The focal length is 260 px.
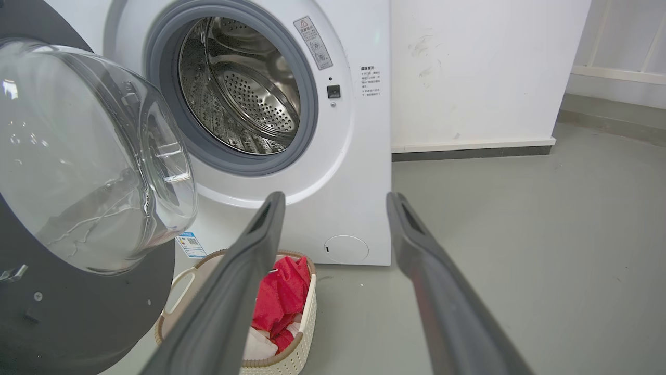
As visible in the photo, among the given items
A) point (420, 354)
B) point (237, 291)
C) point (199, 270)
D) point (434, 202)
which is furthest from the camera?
point (434, 202)

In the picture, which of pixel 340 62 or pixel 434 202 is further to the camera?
pixel 434 202

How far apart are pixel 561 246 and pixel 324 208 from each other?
65.6cm

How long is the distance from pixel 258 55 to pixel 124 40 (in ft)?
1.294

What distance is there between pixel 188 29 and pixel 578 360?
38.32 inches

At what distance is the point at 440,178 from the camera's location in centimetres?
100.6

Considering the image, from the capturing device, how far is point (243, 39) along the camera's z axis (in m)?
0.773

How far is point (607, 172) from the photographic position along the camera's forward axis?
0.885 m

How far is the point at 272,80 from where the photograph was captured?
833 millimetres

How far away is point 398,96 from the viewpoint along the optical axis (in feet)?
3.246

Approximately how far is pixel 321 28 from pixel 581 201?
95.8 cm

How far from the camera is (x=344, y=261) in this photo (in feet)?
2.256

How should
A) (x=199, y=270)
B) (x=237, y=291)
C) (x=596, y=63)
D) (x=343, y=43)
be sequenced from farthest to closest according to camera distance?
1. (x=596, y=63)
2. (x=199, y=270)
3. (x=343, y=43)
4. (x=237, y=291)

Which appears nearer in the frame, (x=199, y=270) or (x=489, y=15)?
(x=199, y=270)

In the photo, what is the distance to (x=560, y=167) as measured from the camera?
0.950 m

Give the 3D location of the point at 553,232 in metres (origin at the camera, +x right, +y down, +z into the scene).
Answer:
(0.642, 0.141, 0.719)

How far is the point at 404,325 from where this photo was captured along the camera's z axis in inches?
22.60

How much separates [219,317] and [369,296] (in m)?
0.644

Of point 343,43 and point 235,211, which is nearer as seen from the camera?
point 343,43

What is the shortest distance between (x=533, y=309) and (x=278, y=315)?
1.833ft

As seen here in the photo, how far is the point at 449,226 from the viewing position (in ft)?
2.616

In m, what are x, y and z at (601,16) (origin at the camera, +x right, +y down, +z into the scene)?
(1.210, -0.742, 1.065)

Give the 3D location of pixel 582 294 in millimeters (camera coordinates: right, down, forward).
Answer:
(578, 256, 561)
